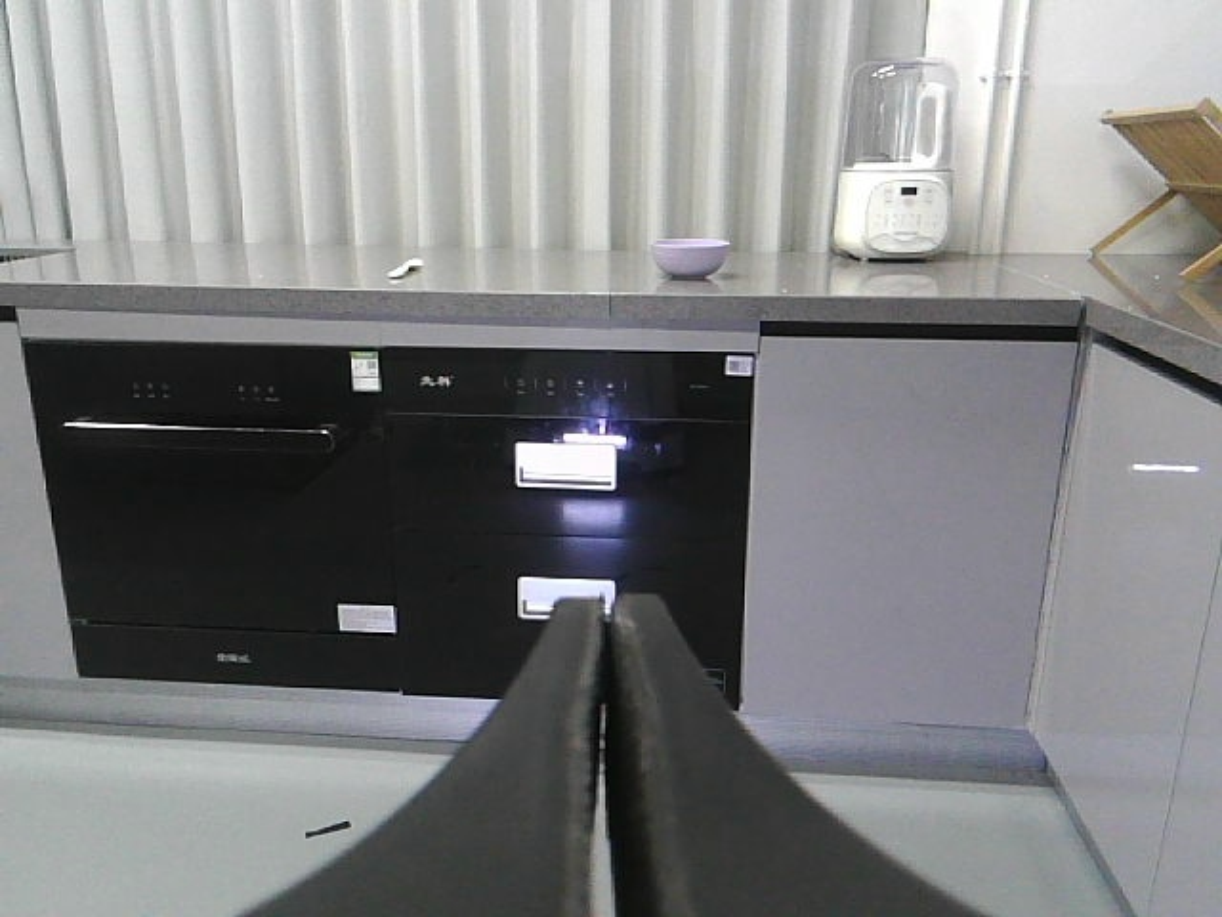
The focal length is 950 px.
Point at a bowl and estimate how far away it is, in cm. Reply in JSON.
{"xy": [690, 258], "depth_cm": 151.0}
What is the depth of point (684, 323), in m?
1.409
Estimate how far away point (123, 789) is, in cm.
159.6
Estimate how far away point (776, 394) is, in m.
1.436
